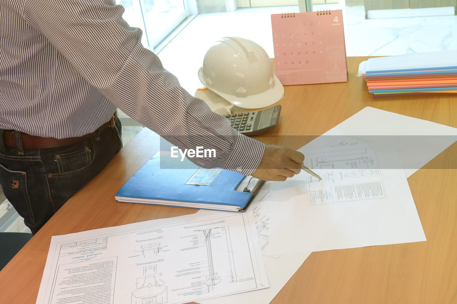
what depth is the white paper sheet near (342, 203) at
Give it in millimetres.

1351mm from the camera.

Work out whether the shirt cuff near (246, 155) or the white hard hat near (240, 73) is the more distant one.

Probably the white hard hat.

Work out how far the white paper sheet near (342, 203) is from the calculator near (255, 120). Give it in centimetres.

About 45.3cm.

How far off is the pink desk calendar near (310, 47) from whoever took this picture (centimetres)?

The camera is 185.8cm from the pink desk calendar near (310, 47).

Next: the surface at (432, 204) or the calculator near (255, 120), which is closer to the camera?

The surface at (432, 204), it seems.

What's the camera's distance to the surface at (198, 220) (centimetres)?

About 138.3cm.

